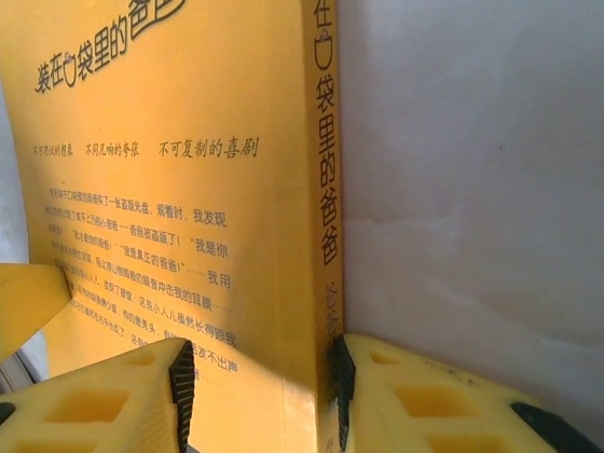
Q: Could you tell me how far to the left or right the book at (168, 64) is from the fingers? Measure in metres.
A: About 0.022 m to the left, I think.
Q: Along the approach axis, how far is the book at (168, 64) ahead of the jaws? Measure in metres.
A: Looks like 0.035 m.
Q: For alignment with the book at (168, 64), how much vertical motion in the tool frame does the gripper need? Measure in metres.
A: Should be 0.058 m up.
